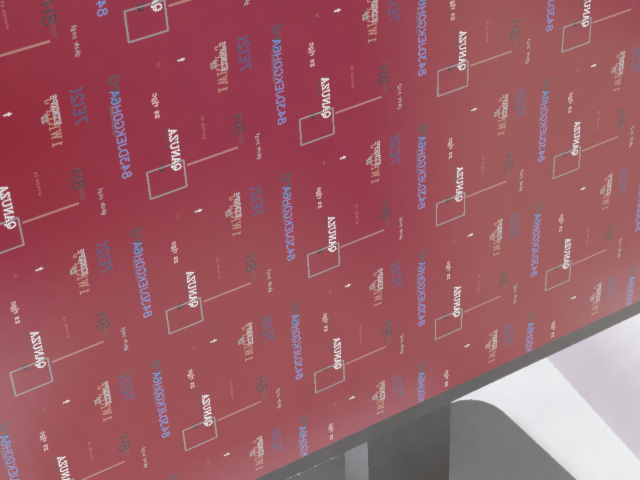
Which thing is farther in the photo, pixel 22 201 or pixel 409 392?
pixel 409 392

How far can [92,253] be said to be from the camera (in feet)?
1.84

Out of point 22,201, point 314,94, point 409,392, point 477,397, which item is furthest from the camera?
point 477,397

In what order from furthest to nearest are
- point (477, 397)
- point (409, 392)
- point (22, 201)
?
point (477, 397) → point (409, 392) → point (22, 201)

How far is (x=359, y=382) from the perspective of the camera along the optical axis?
0.69 meters

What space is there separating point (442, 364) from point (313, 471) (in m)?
0.16

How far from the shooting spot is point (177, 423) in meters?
0.64

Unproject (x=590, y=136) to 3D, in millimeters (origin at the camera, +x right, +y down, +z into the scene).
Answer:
(137, -53, 691)

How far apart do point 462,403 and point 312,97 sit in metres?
0.36

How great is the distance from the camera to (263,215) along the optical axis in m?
0.60

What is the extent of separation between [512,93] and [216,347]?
18.4cm

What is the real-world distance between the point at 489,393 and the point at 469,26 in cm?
36.0

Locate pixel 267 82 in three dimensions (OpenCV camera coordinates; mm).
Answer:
(-22, -65, 564)

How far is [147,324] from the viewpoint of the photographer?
59.5 cm

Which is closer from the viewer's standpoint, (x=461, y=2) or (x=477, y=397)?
(x=461, y=2)

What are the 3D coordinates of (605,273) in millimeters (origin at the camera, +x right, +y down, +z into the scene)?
(159, 19, 756)

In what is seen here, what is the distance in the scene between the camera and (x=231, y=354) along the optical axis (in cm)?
63.2

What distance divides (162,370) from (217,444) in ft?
0.21

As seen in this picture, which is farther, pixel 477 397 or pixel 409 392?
pixel 477 397

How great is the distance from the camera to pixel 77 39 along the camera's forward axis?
1.664 feet

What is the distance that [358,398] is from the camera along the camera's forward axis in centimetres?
69.6

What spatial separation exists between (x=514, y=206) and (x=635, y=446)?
2.039 feet

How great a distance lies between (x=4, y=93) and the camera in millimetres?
502
